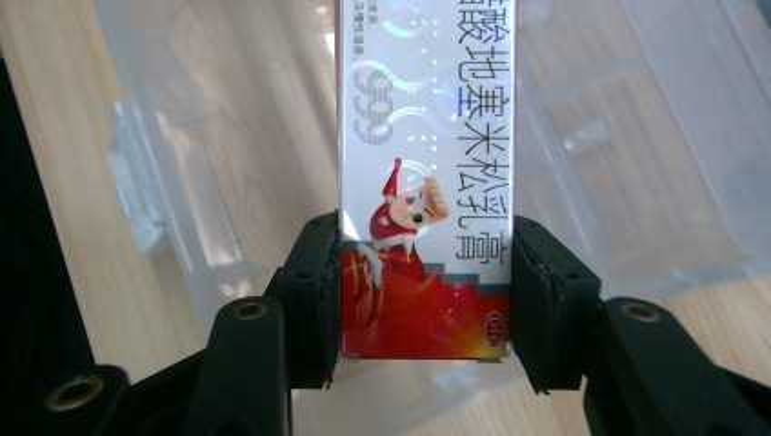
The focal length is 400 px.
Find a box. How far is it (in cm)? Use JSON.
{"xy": [426, 55], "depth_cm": 9.0}
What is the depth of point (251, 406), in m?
0.05
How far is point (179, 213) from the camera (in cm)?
27.8
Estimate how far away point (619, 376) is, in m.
0.06
